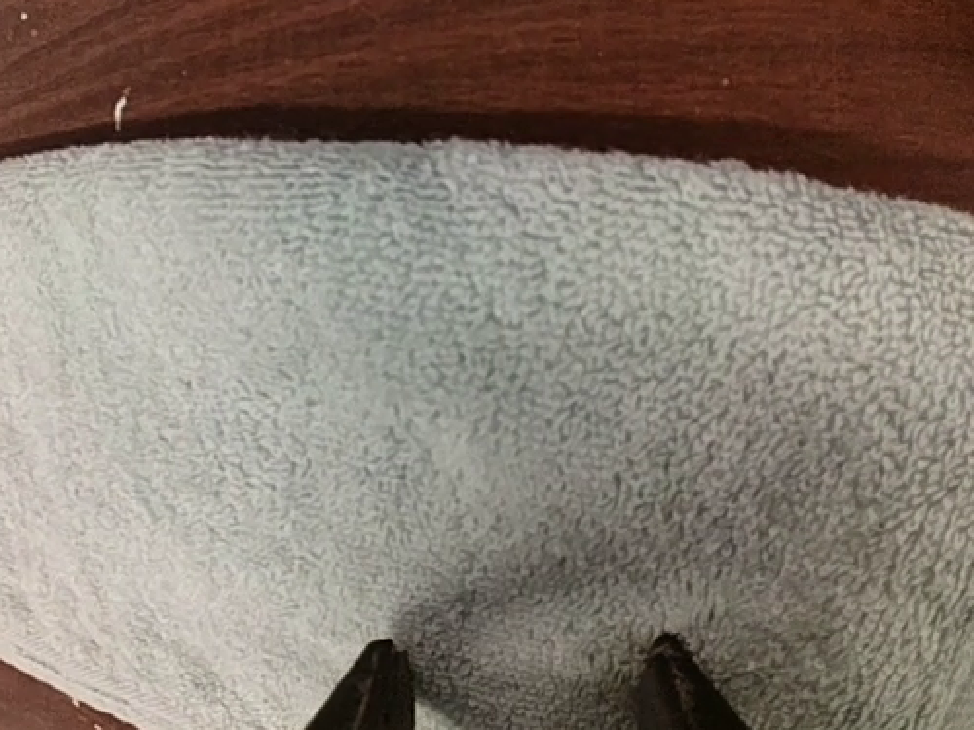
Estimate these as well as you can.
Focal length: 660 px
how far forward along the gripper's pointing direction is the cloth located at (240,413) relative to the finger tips 2.4 cm more.
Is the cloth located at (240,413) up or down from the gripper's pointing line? Go up.
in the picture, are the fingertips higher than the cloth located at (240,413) No.
